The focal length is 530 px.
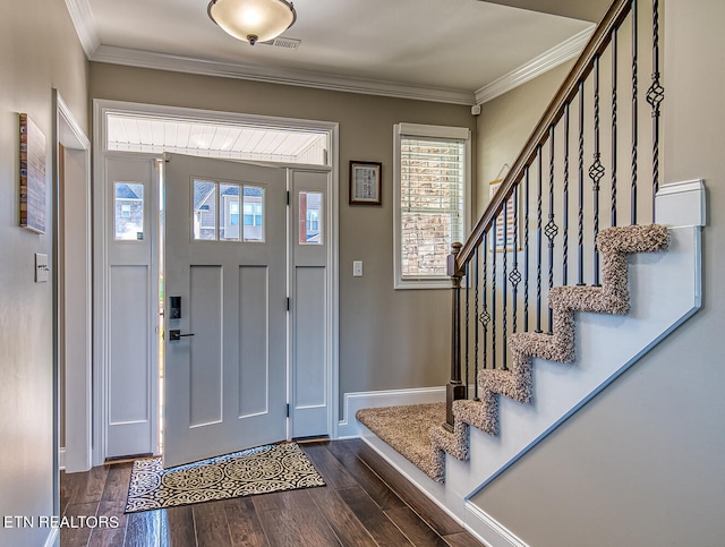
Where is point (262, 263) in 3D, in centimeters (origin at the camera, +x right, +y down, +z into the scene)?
(-70, -7, 366)

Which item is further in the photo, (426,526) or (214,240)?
(214,240)

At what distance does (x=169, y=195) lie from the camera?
3.28 meters

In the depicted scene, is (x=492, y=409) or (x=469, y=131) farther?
(x=469, y=131)

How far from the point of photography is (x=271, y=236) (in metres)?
3.69

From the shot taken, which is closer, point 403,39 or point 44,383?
point 44,383

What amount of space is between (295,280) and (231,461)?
1287 millimetres

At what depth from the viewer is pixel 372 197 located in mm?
3984

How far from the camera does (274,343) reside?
3.73 meters

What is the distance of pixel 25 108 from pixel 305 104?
7.22 feet

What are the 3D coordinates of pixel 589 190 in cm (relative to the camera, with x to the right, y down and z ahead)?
(134, -49, 311)

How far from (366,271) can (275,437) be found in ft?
4.49

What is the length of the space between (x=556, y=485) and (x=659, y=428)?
21.5 inches

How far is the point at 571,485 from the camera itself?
1944 mm

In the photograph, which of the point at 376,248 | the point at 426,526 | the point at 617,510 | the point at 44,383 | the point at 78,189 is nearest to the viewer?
the point at 617,510

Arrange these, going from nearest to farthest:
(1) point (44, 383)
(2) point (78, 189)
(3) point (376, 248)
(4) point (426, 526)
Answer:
(1) point (44, 383)
(4) point (426, 526)
(2) point (78, 189)
(3) point (376, 248)

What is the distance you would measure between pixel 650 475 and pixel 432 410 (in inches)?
90.8

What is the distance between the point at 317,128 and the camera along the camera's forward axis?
386cm

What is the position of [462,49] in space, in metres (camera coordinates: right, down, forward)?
(0.65, -1.45, 3.41)

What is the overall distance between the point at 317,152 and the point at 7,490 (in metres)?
3.20

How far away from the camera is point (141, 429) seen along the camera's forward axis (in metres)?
3.48

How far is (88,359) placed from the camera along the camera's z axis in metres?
3.29

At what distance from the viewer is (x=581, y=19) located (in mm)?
2877
